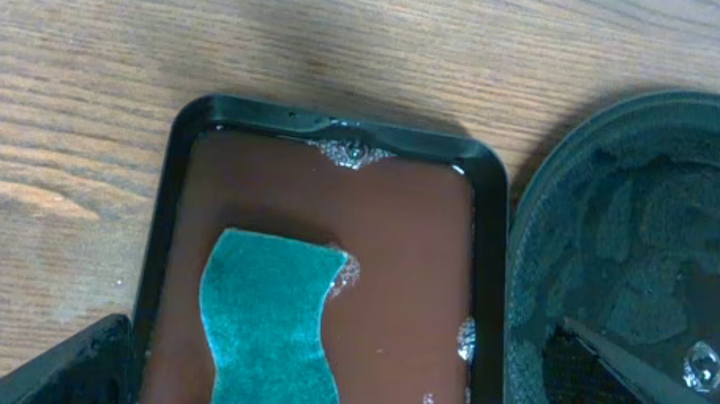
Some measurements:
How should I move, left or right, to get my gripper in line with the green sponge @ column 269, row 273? Left.
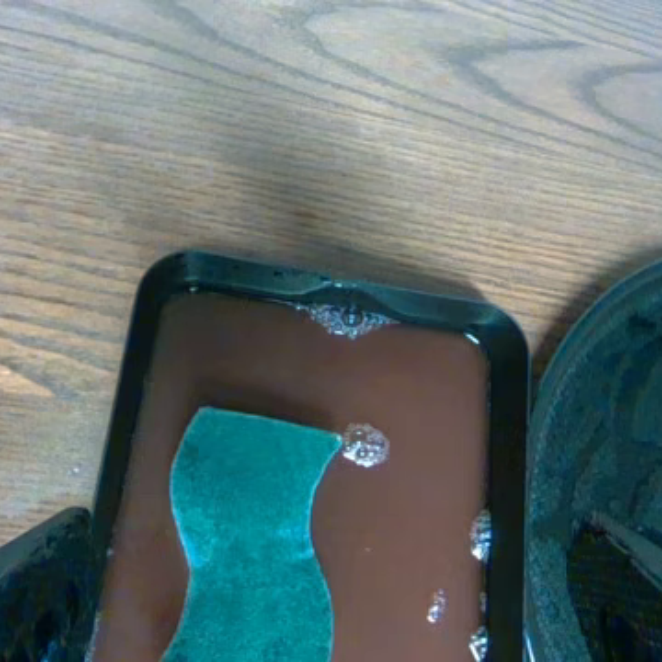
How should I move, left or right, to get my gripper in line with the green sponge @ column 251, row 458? Left.
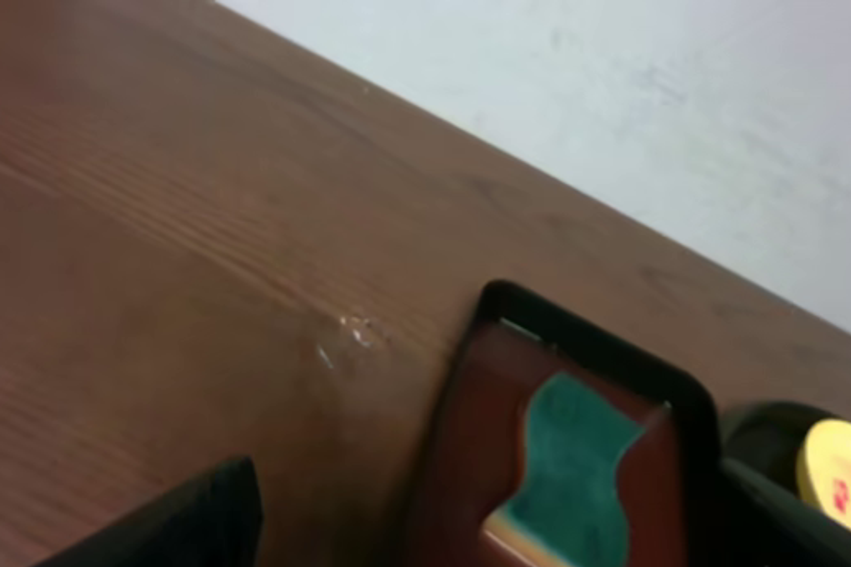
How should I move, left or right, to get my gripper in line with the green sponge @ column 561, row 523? Right.
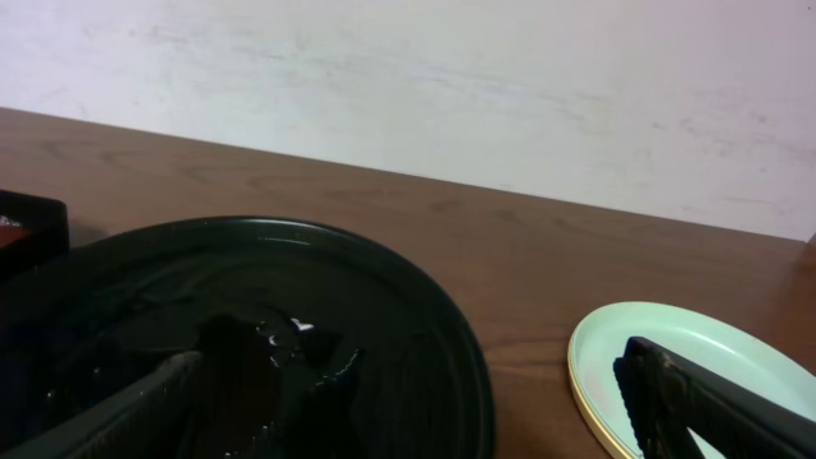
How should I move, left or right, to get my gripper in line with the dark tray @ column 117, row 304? Left.
